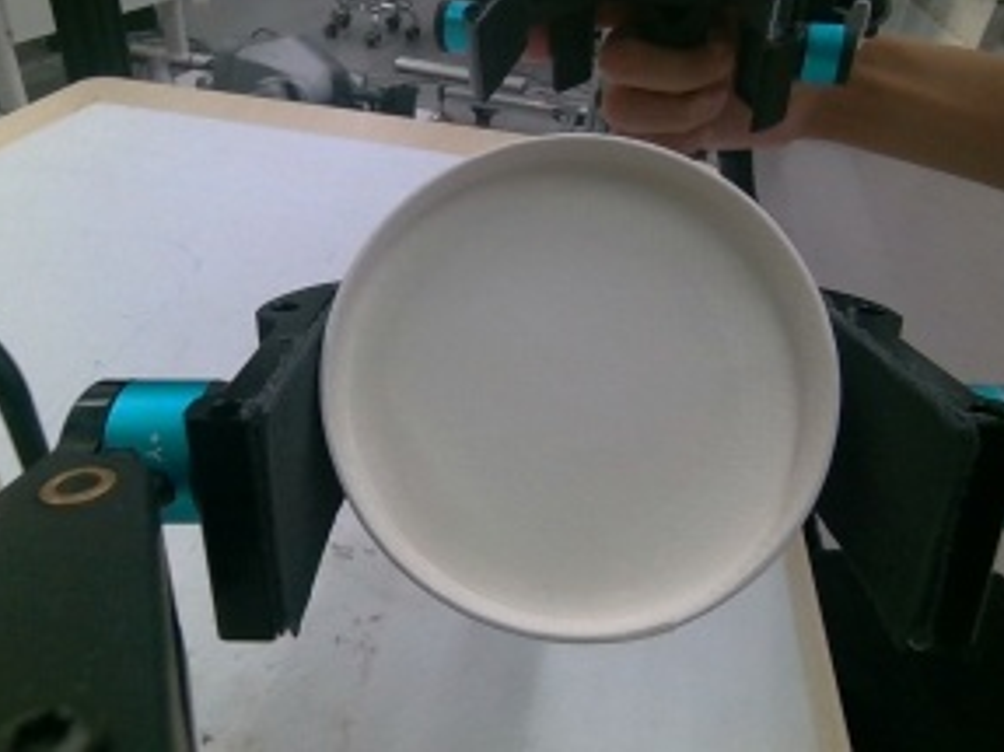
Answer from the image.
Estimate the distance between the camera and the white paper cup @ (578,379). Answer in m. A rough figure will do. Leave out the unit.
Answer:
0.09
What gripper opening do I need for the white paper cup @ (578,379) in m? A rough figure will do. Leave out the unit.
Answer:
0.06
